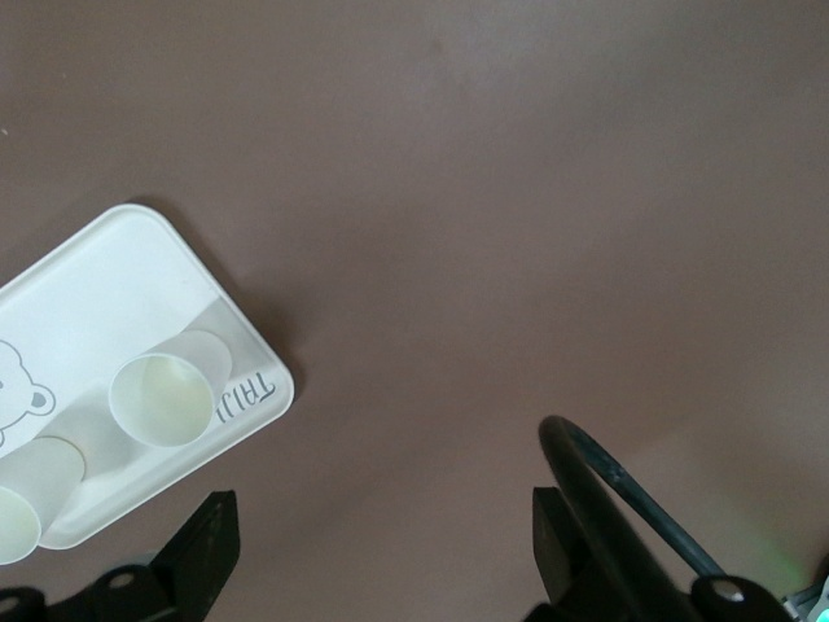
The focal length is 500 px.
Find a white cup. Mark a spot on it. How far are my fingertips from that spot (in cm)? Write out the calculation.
Where the fingertips would meet: at (384, 495), depth ~ 16.4 cm
White cup: at (165, 391), depth ~ 39.9 cm
Ahead = object depth - fingertip depth = 39.9 - 16.4 = 23.5 cm
Right of the fingertips ~ -19.1 cm
Down from the fingertips ~ 0.3 cm
Total distance = sqrt(ahead**2 + right**2 + down**2) = sqrt(23.5**2 + (-19.1)**2 + 0.3**2) = 30.3 cm
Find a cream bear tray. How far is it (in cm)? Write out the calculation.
Pixel: (122, 285)
Edges: (40, 261), (178, 479)
Size in pixels = sqrt((178 - 40)**2 + (479 - 261)**2) = 258 px
Actual size ~ 22.5 cm
Distance from the camera = focal length * actual size / size in pixels = 500 * 22.5 / 258 = 43.6 cm
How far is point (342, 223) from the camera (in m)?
0.415
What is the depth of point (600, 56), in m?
0.389
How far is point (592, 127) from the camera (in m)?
0.405
